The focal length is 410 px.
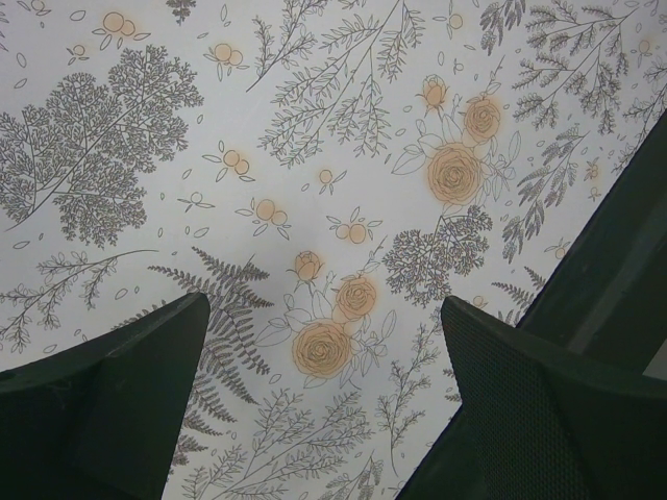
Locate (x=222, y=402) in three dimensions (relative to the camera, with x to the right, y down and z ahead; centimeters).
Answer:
(-6.6, 9.6, 26.2)

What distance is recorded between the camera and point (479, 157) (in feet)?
0.907

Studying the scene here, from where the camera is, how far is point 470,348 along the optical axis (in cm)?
11.8

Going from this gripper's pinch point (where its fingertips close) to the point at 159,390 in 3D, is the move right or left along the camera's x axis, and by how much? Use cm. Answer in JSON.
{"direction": "left", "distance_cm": 4.3}

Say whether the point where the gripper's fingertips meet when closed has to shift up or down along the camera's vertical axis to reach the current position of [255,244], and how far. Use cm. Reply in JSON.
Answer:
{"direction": "up", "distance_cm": 2.4}

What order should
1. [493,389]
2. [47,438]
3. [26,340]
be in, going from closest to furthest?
[47,438]
[493,389]
[26,340]

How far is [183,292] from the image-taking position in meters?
0.249

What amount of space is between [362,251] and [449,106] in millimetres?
112

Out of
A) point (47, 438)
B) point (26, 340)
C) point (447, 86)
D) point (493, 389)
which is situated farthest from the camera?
point (447, 86)

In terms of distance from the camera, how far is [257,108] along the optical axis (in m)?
0.244

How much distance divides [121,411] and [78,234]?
180 millimetres

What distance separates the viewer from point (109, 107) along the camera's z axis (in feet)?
0.748

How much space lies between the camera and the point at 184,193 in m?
0.242

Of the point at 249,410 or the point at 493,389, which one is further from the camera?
the point at 249,410

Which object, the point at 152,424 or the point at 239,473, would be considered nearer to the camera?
the point at 152,424

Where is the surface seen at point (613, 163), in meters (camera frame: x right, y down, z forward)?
(0.213, -0.067, 0.299)

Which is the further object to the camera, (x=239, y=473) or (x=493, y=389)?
(x=239, y=473)

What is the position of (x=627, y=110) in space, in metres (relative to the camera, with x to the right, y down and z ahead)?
(0.221, -0.104, 0.295)

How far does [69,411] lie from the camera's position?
7.1cm

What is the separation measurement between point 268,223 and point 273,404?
0.120m

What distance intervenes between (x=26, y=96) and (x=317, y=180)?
0.166 meters

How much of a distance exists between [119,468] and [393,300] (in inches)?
8.27

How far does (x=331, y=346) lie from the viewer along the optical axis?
272 mm

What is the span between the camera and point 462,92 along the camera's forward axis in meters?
0.268

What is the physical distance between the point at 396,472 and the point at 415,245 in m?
0.166

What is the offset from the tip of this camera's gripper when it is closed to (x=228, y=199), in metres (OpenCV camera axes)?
(-0.057, -0.051, 0.098)

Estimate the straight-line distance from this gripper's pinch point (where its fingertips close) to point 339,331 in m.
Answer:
0.128
